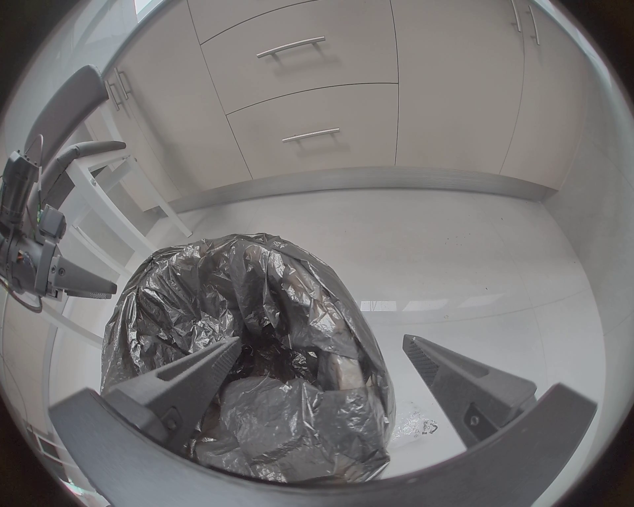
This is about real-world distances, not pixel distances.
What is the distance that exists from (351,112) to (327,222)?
0.31 m

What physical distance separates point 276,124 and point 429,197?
1.719 ft

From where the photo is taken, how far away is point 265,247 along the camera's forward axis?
0.399ft

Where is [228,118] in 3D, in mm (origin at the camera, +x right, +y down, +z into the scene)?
(-247, -379, 369)

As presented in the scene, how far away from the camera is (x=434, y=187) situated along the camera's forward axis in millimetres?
518

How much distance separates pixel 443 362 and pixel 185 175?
2.667 ft

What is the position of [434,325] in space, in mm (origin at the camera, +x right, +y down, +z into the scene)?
(226, 139, 275)

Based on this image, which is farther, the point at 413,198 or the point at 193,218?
the point at 193,218

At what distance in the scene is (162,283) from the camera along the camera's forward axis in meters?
0.13

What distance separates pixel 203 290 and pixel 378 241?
1.295ft

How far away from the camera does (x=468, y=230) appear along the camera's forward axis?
15.32 inches

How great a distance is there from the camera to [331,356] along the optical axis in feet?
0.25

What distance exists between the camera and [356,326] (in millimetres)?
85

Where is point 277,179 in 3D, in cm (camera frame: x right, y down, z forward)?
(-14.2, -27.0, 58.9)

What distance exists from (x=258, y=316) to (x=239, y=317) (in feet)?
0.07

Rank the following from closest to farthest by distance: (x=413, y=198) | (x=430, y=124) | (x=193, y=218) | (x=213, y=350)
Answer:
1. (x=213, y=350)
2. (x=430, y=124)
3. (x=413, y=198)
4. (x=193, y=218)

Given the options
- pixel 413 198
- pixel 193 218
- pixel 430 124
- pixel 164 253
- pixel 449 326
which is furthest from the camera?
pixel 193 218

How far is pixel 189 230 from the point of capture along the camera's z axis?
0.60 metres

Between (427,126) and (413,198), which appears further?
(413,198)

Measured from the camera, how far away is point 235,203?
2.245 ft

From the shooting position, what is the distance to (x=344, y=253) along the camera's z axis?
16.49 inches

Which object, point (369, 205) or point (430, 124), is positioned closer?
point (430, 124)

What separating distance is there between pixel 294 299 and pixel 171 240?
2.757 ft
